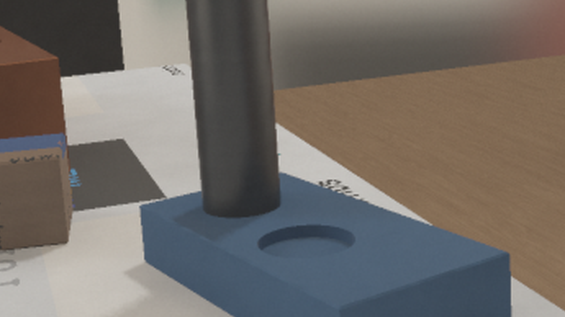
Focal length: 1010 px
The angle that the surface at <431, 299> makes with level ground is 90°.
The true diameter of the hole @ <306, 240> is 24 mm.
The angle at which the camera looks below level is 15°.
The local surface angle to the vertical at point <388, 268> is 90°.
